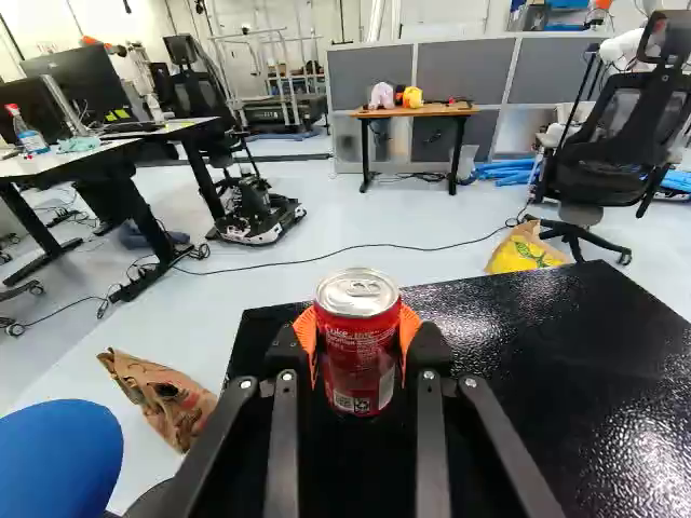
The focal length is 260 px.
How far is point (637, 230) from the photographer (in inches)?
71.93

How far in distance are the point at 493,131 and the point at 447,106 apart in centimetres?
67.6

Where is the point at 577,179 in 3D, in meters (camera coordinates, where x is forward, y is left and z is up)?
(1.363, -1.174, 0.492)

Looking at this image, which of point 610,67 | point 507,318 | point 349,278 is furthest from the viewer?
point 610,67

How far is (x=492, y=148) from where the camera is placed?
2699 millimetres

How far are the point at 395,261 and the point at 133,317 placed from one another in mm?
1563

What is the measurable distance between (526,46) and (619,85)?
5.264 ft

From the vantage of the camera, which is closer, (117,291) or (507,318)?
(507,318)

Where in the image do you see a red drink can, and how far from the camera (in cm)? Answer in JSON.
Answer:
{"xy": [360, 351], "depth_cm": 16.5}

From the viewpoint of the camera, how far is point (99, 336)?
1.322m

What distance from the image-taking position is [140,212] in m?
1.467

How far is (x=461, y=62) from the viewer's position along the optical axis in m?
2.281

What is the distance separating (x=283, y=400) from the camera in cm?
11.4

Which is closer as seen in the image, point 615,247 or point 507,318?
point 507,318

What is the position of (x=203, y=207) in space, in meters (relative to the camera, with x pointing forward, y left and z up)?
(2.553, 1.529, 0.634)

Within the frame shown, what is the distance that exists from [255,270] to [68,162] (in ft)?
3.153

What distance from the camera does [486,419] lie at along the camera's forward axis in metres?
0.104

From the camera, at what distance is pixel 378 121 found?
8.757 feet
